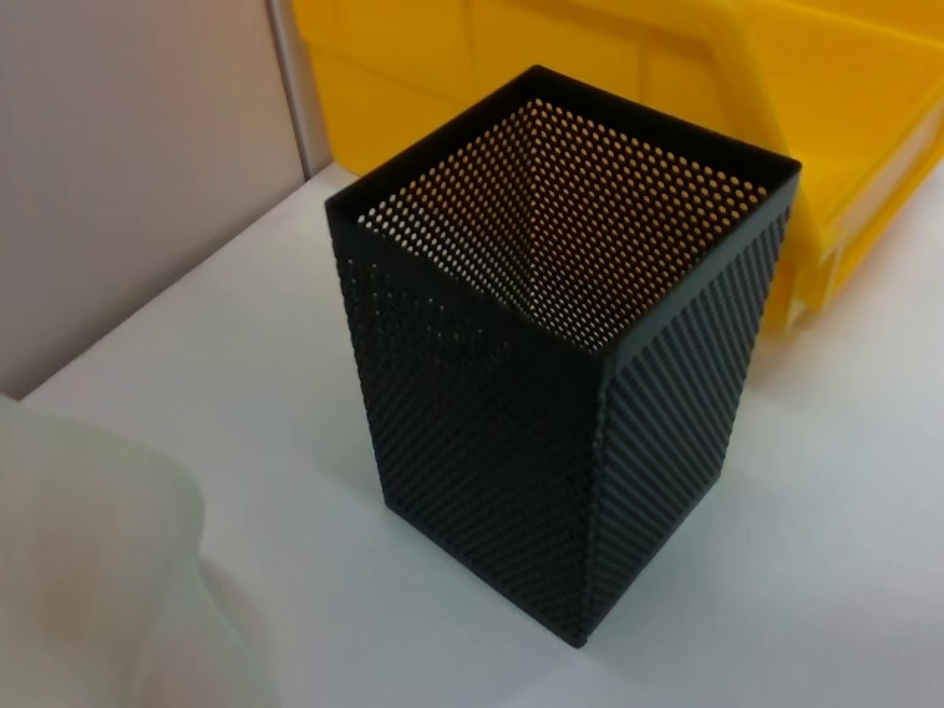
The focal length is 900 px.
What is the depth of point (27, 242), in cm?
28.8
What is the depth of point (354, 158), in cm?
37.0
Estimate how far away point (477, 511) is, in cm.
22.1
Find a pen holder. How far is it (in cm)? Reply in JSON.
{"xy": [562, 369], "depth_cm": 15.9}
